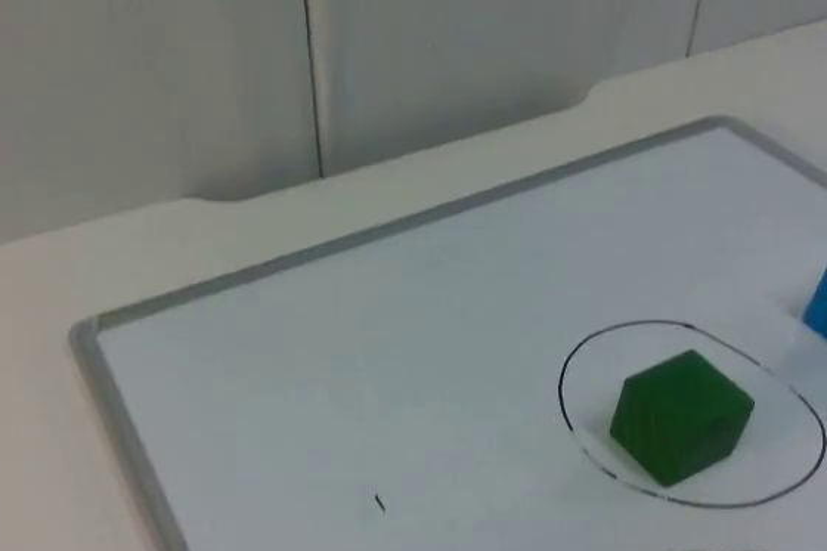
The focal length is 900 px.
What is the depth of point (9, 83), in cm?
62.3
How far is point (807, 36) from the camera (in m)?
0.945
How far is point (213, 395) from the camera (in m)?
0.570
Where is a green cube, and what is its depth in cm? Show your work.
Location: (680, 415)
Endpoints: (636, 460), (720, 372)
Apparent size = sqrt((720 - 636)^2 + (460 - 372)^2) = 122 px
Real size: about 6.6 cm
Distance from the camera = focal length * real size / apparent size = 900 * 6.6 / 122 = 48.7 cm
